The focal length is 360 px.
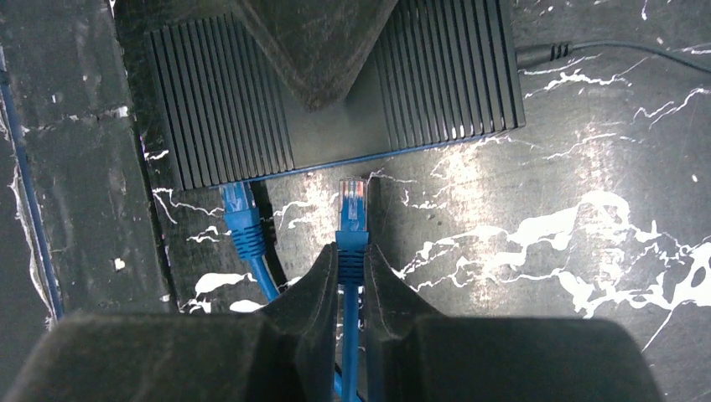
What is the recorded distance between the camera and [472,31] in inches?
5.92

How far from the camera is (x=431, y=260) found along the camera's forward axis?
168mm

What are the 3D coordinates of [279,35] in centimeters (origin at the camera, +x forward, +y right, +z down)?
(8.2, -1.7, -3.9)

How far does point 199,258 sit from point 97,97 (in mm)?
96

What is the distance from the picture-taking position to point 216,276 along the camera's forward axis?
0.179m

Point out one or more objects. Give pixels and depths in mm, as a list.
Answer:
- blue plug [352,205]: 147 mm
- switch [339,134]: 164 mm

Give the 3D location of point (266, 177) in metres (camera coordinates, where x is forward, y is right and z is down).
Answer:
(0.168, -0.041, -0.012)

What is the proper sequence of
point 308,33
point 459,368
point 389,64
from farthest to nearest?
1. point 389,64
2. point 308,33
3. point 459,368

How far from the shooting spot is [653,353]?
0.161 meters

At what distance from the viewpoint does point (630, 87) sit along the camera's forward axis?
0.499ft

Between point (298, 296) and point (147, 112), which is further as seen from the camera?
point (147, 112)

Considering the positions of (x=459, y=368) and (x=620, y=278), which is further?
(x=620, y=278)

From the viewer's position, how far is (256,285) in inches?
6.99

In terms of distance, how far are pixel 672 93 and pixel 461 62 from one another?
89 mm

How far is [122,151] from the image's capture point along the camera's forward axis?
18.2 cm

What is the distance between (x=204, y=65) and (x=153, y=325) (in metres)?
0.159

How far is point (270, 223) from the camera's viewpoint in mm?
174

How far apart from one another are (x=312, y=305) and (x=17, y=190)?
0.640 ft
